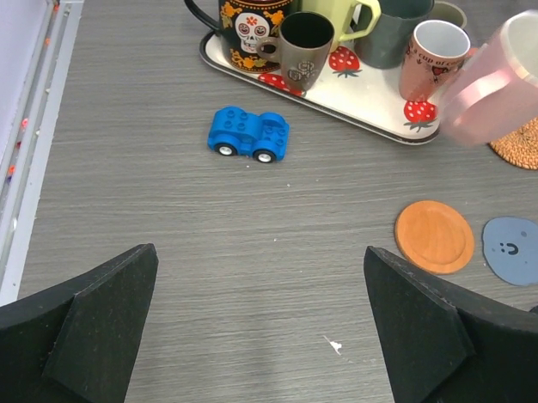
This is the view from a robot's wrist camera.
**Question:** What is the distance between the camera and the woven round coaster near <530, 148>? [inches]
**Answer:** The depth is 19.2 inches.

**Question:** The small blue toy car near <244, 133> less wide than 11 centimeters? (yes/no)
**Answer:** yes

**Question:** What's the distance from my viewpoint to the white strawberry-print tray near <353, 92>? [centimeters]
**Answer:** 51.9 centimeters.

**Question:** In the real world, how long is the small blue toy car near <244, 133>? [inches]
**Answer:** Roughly 3.7 inches at its longest.

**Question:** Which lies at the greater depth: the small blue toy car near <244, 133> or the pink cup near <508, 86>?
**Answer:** The small blue toy car, it's more distant.

